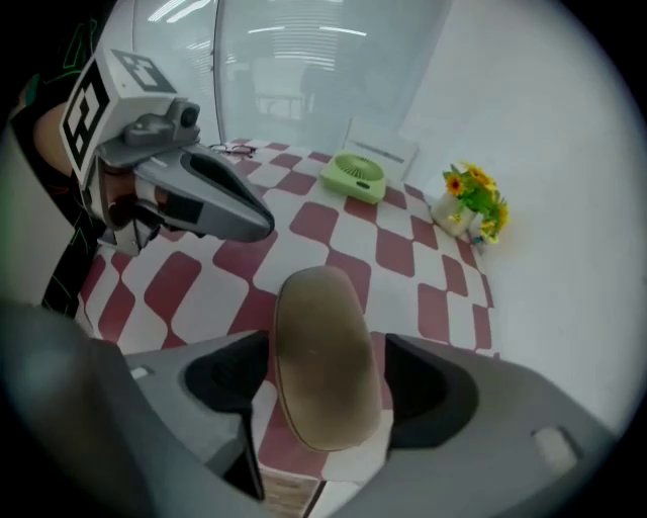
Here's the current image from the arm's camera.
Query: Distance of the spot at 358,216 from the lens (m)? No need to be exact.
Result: 0.26m.
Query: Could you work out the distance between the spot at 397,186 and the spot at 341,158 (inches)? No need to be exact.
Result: 7in.
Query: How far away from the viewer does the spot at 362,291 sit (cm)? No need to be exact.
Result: 19cm.
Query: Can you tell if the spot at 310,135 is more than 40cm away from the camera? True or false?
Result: True.
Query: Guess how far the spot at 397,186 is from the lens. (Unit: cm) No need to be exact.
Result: 36cm.
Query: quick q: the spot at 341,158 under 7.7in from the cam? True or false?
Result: False.
